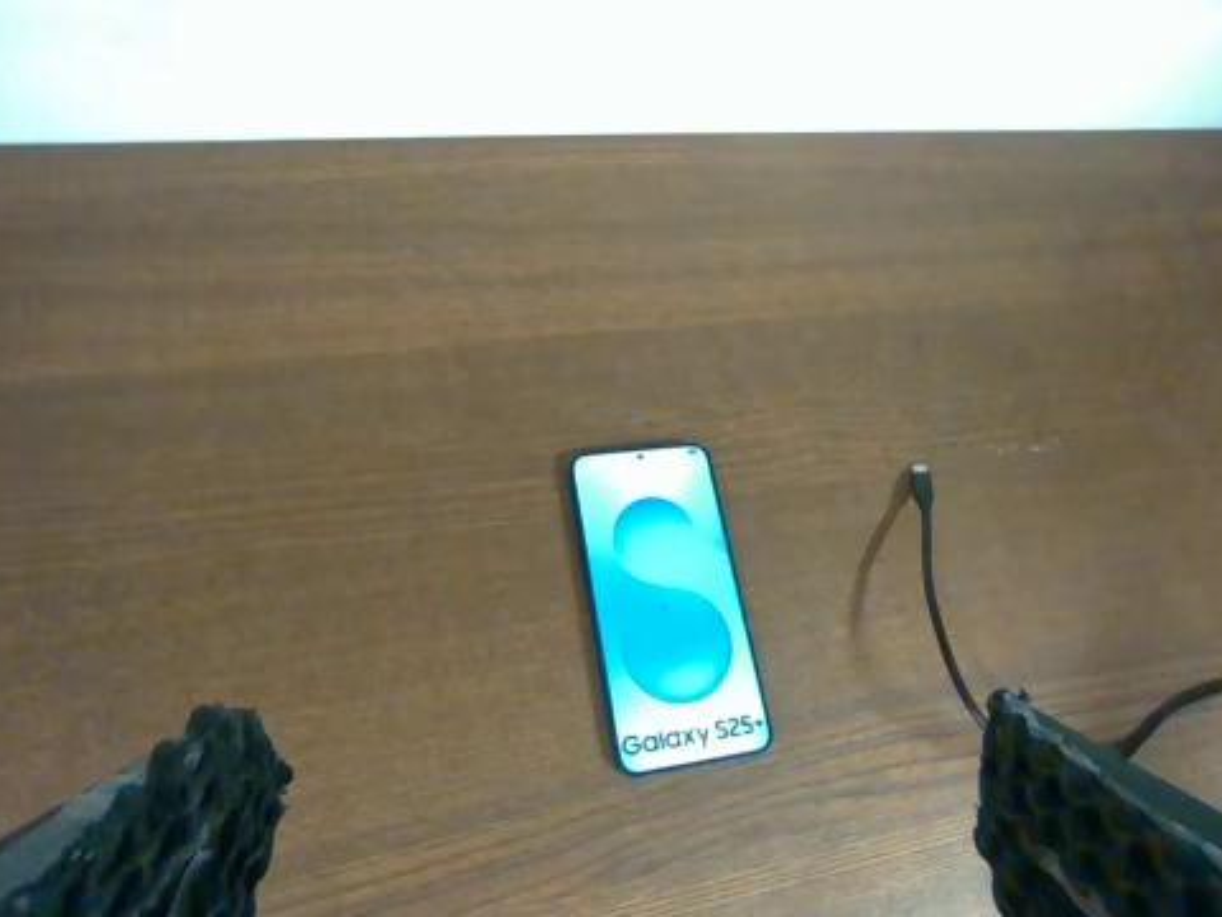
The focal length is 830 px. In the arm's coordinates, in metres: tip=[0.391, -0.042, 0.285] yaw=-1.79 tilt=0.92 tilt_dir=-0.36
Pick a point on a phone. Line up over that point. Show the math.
Phone: at (686, 696)
Going straight down, the gripper lands at: (498, 831)
Offset right in the image ≈ 0.082 m
Offset up in the image ≈ 0.059 m
Image right, in the arm's axes = (cos(yaw), sin(yaw)) = (cos(-1.79), sin(-1.79)) = (-0.217, -0.976)
Image up, in the arm's axes = (-sin(yaw), cos(yaw)) = (0.976, -0.217)
Move = offset right * image right + offset up * image up = 0.082 * (-0.217, -0.976) + 0.059 * (0.976, -0.217) = (0.040, -0.093) m
New position = tip + move = (0.391, -0.042) + (0.040, -0.093) = (0.431, -0.135) m
Length of the move = sqrt(0.040^2 + (-0.093)^2) = 0.101 m
Lined up before moving (within 0.02 m)? 0.101 >= 0.02, so no
